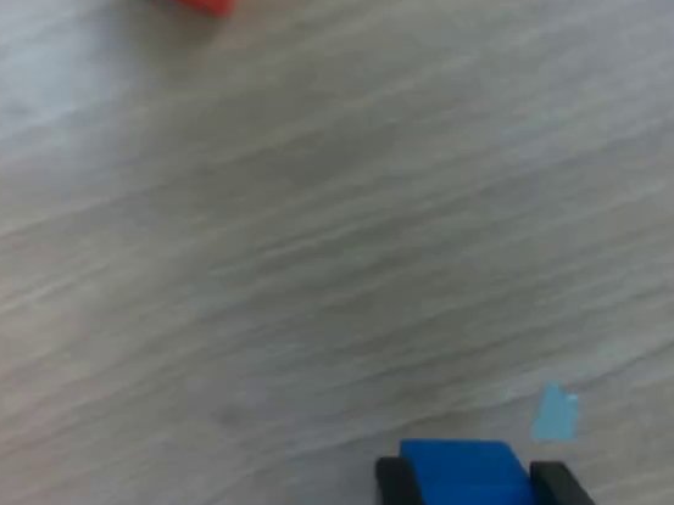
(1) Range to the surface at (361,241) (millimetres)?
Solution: The surface at (361,241) sits about 193 millimetres away.
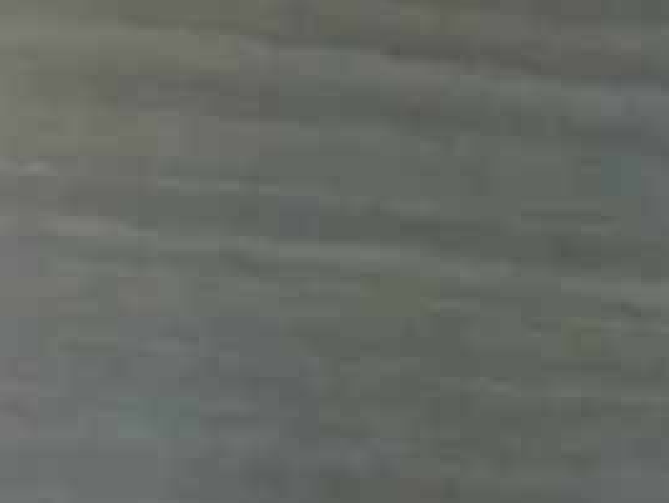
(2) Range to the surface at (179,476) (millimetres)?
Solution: The surface at (179,476) sits about 177 millimetres away.
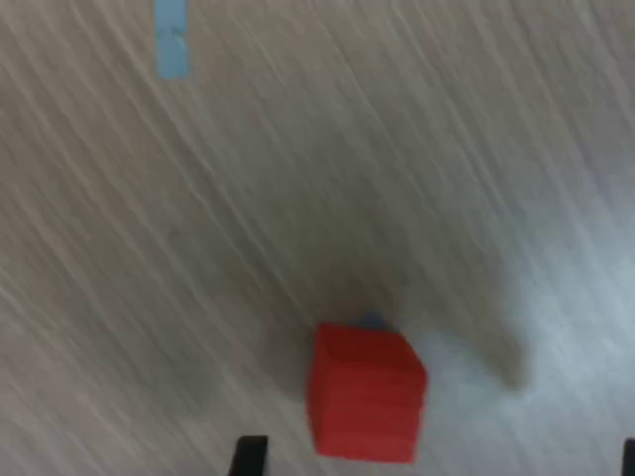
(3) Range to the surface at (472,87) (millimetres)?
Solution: The surface at (472,87) sits about 157 millimetres away.
